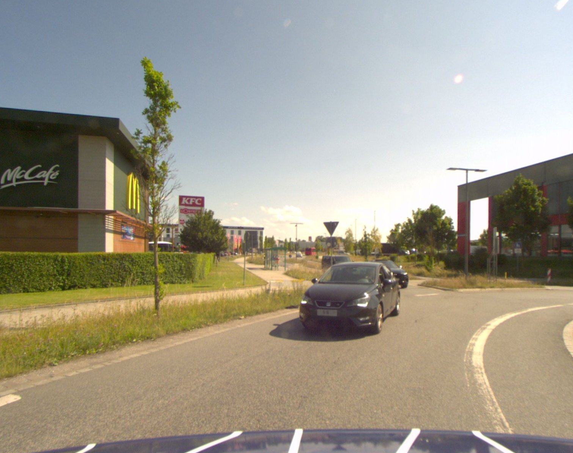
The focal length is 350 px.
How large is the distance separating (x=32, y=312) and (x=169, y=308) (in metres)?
4.25

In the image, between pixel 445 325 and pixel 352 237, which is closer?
pixel 445 325

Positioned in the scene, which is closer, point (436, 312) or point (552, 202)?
point (436, 312)

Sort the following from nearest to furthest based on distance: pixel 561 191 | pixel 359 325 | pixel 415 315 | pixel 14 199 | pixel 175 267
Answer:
pixel 359 325 < pixel 415 315 < pixel 175 267 < pixel 14 199 < pixel 561 191

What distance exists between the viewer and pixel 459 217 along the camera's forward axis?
51.5 meters

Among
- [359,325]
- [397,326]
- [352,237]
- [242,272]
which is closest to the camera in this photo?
[359,325]

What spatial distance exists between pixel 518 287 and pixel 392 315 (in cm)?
1423

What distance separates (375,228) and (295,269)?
52186 mm

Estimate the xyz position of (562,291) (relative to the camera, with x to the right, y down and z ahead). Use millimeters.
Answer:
(14928, 3548, 17793)

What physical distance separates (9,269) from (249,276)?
632 inches

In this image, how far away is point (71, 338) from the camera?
624 cm

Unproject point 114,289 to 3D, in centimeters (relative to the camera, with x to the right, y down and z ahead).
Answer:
(-787, 298, 1606)

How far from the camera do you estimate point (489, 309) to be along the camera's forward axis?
35.0 feet

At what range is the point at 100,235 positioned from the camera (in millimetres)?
21606

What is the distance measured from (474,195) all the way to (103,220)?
154ft

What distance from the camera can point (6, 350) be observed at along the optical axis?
19.4 feet

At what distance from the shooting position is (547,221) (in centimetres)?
3054

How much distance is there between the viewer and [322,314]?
6.95 meters

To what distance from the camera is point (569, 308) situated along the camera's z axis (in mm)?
10928

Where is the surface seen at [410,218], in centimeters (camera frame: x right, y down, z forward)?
(1871, -103, 5146)

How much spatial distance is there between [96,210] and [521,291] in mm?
24744

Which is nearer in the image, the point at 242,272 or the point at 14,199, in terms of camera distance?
the point at 14,199

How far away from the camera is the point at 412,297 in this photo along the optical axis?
14646 mm
